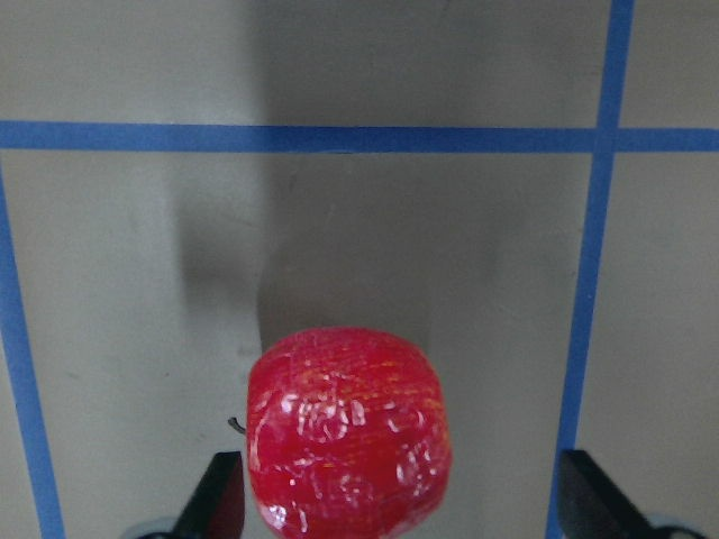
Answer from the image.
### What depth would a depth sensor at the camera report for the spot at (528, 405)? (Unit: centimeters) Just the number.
24.7

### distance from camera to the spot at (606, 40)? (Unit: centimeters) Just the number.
20.5

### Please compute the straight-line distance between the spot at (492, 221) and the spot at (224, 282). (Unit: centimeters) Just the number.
11.4

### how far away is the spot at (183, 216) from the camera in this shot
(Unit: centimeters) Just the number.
20.1

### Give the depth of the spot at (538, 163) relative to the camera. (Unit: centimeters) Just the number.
21.5

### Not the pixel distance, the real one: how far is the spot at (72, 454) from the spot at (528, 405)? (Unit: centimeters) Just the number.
20.5

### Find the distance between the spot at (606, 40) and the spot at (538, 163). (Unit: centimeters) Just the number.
5.3

